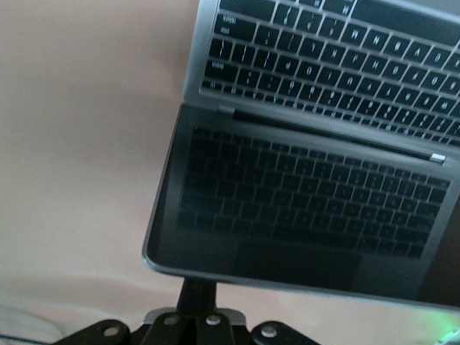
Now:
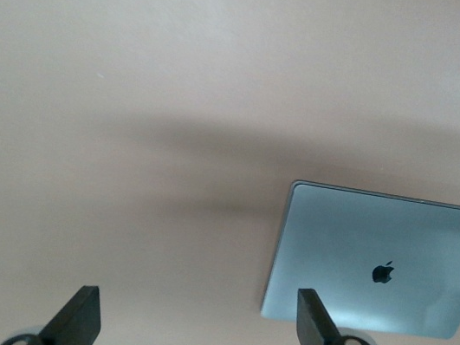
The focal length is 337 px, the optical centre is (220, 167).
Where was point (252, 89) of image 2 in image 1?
out of view
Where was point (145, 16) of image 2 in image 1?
out of view
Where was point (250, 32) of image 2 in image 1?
out of view
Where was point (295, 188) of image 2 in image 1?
out of view
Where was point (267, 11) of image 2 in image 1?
out of view
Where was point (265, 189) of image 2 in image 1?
out of view
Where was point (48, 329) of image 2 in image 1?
on the gripper
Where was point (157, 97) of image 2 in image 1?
out of view
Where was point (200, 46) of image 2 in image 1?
out of view
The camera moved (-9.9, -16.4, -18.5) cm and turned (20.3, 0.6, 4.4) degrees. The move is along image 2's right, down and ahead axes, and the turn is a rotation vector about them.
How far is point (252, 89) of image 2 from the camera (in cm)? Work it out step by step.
In image 1: out of view, so can't triangulate
Depth by eye ≈ 39.9 cm
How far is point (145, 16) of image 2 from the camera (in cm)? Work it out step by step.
In image 1: out of view, so can't triangulate
Depth by eye ≈ 37.1 cm
